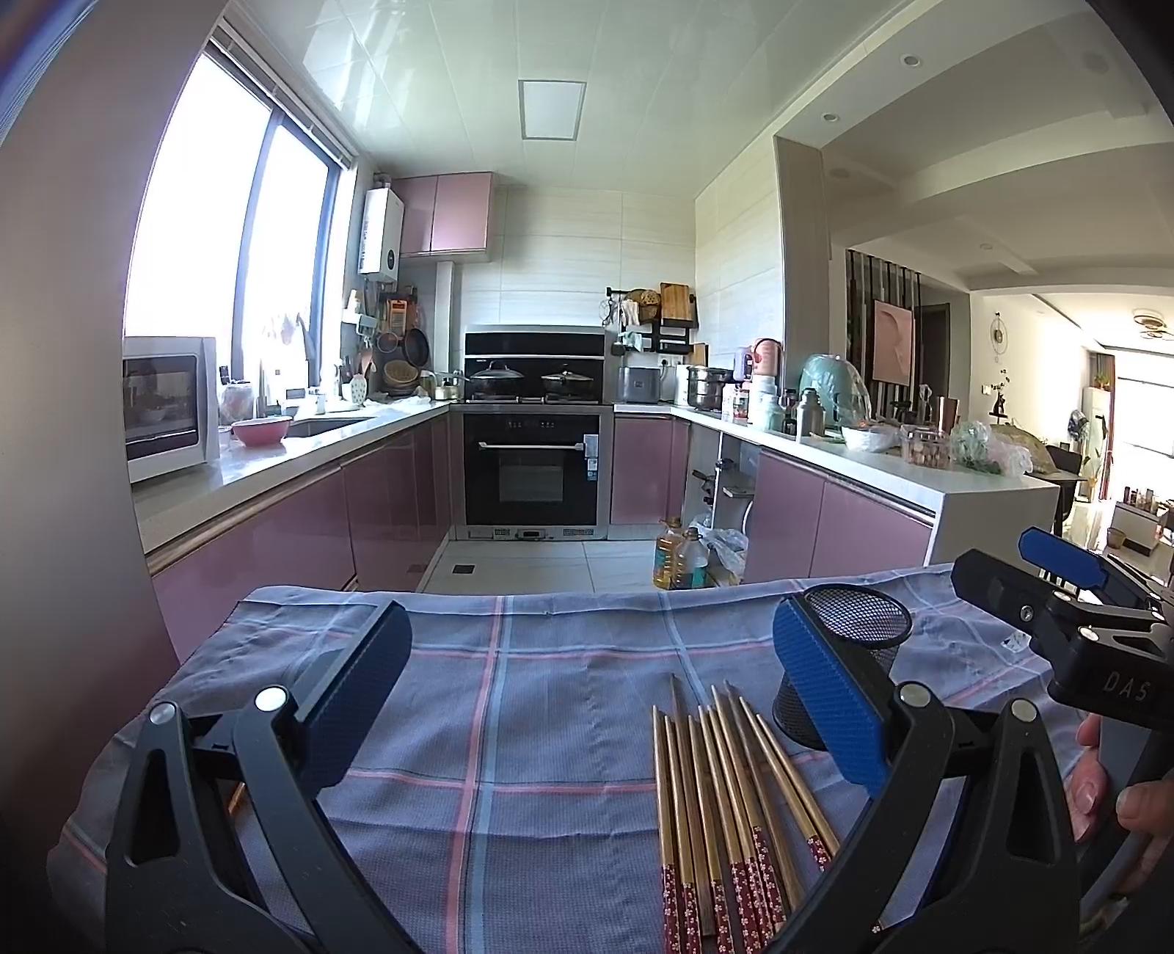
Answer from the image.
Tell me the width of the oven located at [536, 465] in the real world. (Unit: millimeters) 824 mm
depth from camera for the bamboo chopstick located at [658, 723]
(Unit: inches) 11.3 in
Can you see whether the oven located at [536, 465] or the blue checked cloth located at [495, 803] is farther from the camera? the oven
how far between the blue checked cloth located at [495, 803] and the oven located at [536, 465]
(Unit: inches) 90.8 in
